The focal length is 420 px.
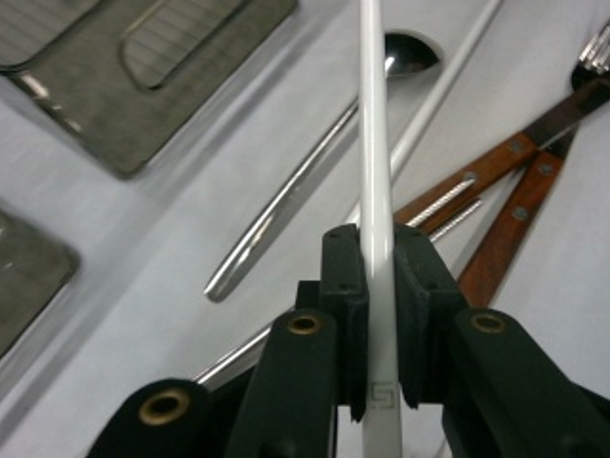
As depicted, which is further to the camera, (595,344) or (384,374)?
(595,344)

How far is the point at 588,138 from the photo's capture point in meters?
0.192

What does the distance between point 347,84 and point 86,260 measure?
156 millimetres

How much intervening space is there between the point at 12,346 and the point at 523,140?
24.3 centimetres

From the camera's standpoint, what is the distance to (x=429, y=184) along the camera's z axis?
193 millimetres

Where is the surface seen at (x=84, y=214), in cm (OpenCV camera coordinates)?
(-10.6, -0.7, 20.9)

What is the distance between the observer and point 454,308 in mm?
72

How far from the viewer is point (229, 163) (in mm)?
211

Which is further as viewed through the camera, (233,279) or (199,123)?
(199,123)

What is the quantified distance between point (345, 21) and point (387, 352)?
21.5cm

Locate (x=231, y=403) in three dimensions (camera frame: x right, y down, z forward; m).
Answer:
(-0.011, 0.026, 0.064)

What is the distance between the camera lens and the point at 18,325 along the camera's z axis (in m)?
0.182

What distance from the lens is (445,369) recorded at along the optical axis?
0.072 metres

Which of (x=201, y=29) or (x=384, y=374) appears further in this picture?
(x=201, y=29)

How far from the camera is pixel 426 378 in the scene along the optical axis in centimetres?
7.3

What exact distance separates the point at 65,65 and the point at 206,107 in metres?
0.081

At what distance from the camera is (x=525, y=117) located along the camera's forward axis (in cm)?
20.1
